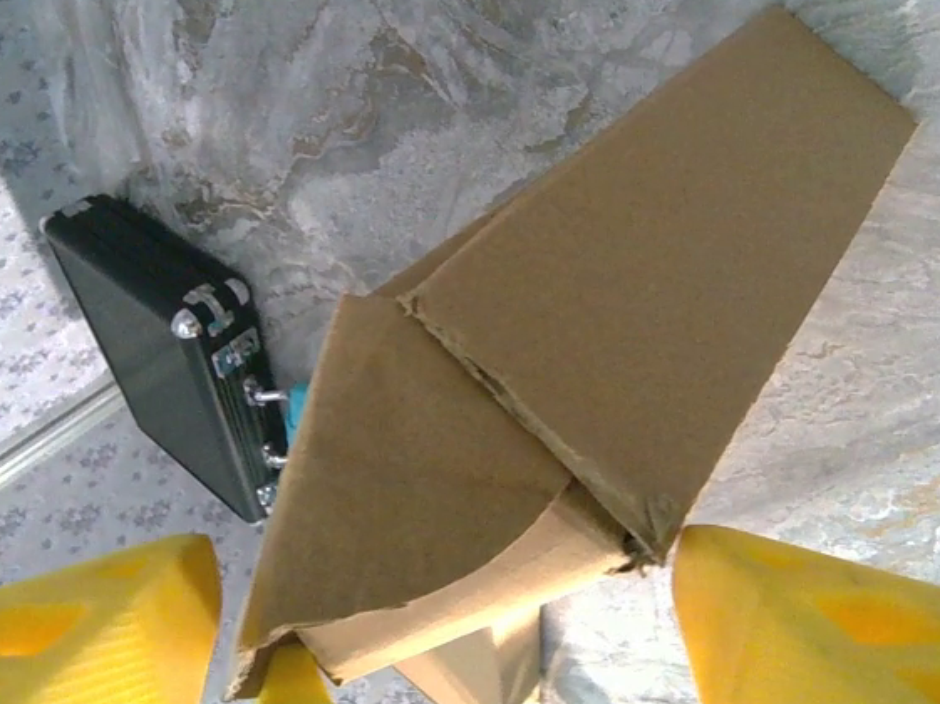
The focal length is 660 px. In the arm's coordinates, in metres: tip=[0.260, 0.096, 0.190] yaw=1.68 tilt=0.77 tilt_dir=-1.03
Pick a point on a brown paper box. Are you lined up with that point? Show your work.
Brown paper box: at (525, 409)
Going straight down, the gripper lands at: (447, 562)
Gap right in the image ≈ -0.001 m
Gap up in the image ≈ 0.015 m
Image right, in the arm's axes = (cos(yaw), sin(yaw)) = (cos(1.68), sin(1.68)) = (-0.109, 0.994)
Image up, in the arm's axes = (-sin(yaw), cos(yaw)) = (-0.994, -0.109)
Move = gap right · image right + gap up · image up = -0.001 · (-0.109, 0.994) + 0.015 · (-0.994, -0.109) = (-0.015, -0.003) m
Target = tip + move = (0.260, 0.096) + (-0.015, -0.003) = (0.245, 0.093) m
Distance to move = √((-0.015)² + (-0.003)²) = 0.015 m
Lined up (within 0.02 m)? 0.015 < 0.02, so yes
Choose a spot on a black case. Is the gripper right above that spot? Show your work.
Black case: at (171, 314)
Going straight down, the gripper lands at: (447, 562)
Gap right in the image ≈ -0.347 m
Gap up in the image ≈ -0.221 m (measured parallel to the ground, though from here the point appears above the landing spot)
Image right, in the arm's axes = (cos(yaw), sin(yaw)) = (cos(1.68), sin(1.68)) = (-0.109, 0.994)
Image up, in the arm's axes = (-sin(yaw), cos(yaw)) = (-0.994, -0.109)
Move = gap right · image right + gap up · image up = -0.347 · (-0.109, 0.994) + (-0.221) · (-0.994, -0.109) = (0.257, -0.321) m
Target = tip + move = (0.260, 0.096) + (0.257, -0.321) = (0.517, -0.225) m
Distance to move = √(0.257² + (-0.321)²) = 0.411 m
Lined up (within 0.02 m)? 0.411 ≥ 0.02, so no
